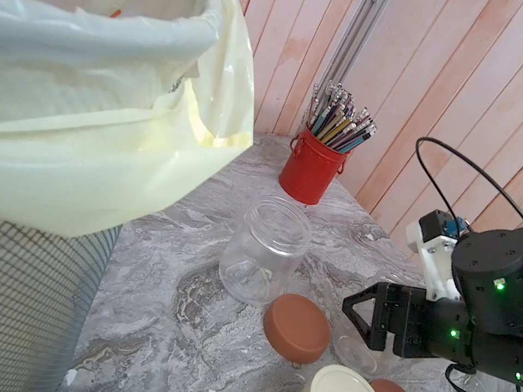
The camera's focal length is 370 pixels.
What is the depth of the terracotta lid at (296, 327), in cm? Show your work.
Physical size ≈ 7.9 cm
Edges: (272, 303), (322, 353)
Size in the image = √((322 − 272)² + (353 − 303)²) = 71 px
Depth = focal length × physical size ÷ size in the image = 370 × 7.9 ÷ 71 = 41.2 cm
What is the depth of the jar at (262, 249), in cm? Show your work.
Physical size ≈ 7.6 cm
Edges: (234, 233), (295, 268)
Size in the image = √((295 − 234)² + (268 − 233)²) = 70 px
Depth = focal length × physical size ÷ size in the image = 370 × 7.6 ÷ 70 = 40.2 cm
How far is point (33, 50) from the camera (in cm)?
7.9
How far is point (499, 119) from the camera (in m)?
0.686
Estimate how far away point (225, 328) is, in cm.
39.5
